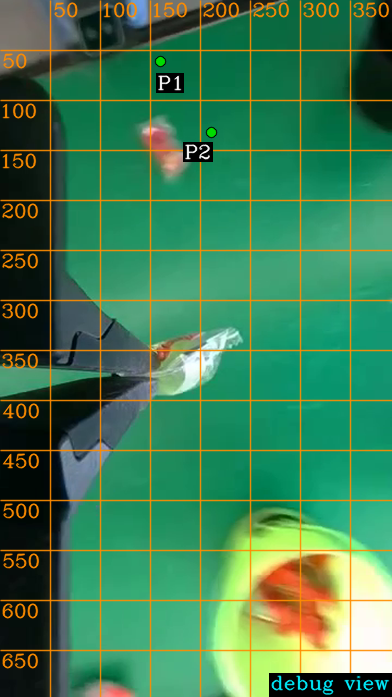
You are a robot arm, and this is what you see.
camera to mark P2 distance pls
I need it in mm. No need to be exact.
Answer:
around 395 mm
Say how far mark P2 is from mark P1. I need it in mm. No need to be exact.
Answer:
around 98 mm
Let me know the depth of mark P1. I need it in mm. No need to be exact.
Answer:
around 394 mm
